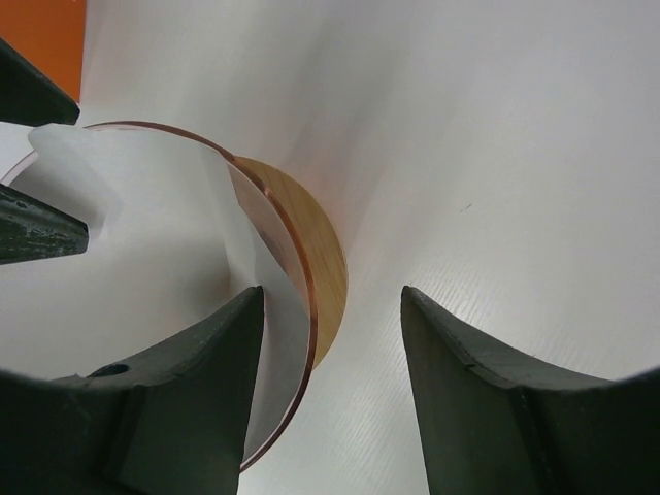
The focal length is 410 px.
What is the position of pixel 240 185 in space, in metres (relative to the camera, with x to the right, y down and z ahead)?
(-0.029, -0.020, 0.124)

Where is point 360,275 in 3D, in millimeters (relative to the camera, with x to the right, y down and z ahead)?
(20, 21, 323)

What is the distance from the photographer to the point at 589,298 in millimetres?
307

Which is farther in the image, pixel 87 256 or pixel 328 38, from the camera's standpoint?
pixel 328 38

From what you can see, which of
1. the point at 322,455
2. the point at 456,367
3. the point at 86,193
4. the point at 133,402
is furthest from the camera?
the point at 322,455

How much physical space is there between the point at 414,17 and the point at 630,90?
17.0 cm

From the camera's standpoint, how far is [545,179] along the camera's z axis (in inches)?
12.03

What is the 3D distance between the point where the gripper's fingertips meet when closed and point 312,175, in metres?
0.190

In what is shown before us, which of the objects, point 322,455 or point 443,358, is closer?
point 443,358

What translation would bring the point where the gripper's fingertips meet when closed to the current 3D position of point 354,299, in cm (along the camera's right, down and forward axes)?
(1.7, 2.3, 17.5)

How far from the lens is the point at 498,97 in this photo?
30.5 centimetres

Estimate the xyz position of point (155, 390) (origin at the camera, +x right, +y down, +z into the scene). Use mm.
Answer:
(-28, 21, 61)

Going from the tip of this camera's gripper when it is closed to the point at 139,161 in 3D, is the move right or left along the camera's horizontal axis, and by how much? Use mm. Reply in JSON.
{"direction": "left", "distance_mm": 60}

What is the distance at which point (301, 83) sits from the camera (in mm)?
319

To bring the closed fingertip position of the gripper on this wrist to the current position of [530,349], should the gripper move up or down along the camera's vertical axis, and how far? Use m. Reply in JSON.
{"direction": "down", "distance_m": 0.061}

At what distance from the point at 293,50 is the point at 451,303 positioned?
0.237 m

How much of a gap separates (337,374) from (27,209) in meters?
0.260

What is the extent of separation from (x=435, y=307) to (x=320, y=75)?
0.256m

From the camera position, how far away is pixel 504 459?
6.4 centimetres

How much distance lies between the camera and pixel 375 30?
0.311 metres

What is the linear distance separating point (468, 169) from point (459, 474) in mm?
264

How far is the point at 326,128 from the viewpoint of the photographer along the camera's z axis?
320 mm

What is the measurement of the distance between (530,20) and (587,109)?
80 millimetres

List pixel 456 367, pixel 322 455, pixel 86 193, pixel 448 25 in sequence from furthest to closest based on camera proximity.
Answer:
pixel 322 455, pixel 448 25, pixel 86 193, pixel 456 367

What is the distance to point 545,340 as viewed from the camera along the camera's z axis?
1.023 ft

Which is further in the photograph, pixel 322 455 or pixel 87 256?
pixel 322 455

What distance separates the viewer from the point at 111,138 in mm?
119
